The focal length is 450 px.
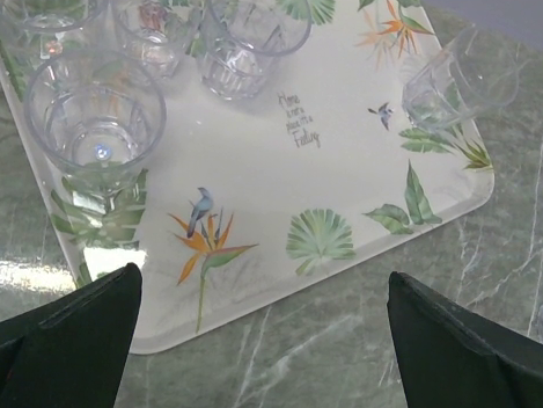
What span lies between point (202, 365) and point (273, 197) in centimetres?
15.7

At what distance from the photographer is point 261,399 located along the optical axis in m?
0.37

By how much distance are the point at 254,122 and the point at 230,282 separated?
14.9 centimetres

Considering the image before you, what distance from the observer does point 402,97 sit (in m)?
0.50

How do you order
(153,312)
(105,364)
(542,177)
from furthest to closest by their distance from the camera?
(542,177) > (153,312) > (105,364)

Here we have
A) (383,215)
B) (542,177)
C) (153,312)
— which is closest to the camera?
(153,312)

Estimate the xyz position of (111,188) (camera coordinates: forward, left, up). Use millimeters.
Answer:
(364, 127, 12)

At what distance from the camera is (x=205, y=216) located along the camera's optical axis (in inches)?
15.17

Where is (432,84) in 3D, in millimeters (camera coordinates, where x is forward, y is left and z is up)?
(487, -173, 128)

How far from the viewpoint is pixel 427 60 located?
53.4cm

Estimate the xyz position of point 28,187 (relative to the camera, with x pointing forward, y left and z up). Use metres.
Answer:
(0.348, 0.185, 0.013)

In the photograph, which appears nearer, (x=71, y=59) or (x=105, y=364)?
(x=105, y=364)

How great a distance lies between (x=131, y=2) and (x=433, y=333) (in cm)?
40.7

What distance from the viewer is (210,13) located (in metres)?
0.39

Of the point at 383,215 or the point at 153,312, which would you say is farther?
the point at 383,215

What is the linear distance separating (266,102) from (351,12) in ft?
0.54

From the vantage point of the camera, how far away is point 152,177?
1.241ft

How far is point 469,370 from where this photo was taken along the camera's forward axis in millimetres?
82

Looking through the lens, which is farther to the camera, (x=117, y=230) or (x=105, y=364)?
(x=117, y=230)

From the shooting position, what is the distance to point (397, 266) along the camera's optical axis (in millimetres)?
452

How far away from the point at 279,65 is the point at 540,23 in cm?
38.8

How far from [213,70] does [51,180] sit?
0.17m

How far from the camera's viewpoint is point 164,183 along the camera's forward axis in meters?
0.38
